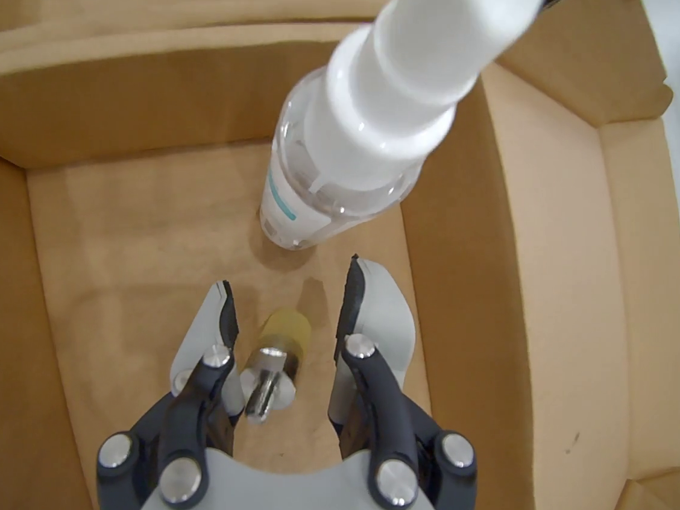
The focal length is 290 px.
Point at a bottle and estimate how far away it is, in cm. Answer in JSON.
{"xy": [358, 127], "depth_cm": 5.2}
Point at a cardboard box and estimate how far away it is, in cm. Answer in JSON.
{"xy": [98, 151], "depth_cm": 14.4}
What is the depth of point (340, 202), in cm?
7.5
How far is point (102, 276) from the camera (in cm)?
15.2
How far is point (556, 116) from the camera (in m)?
0.159
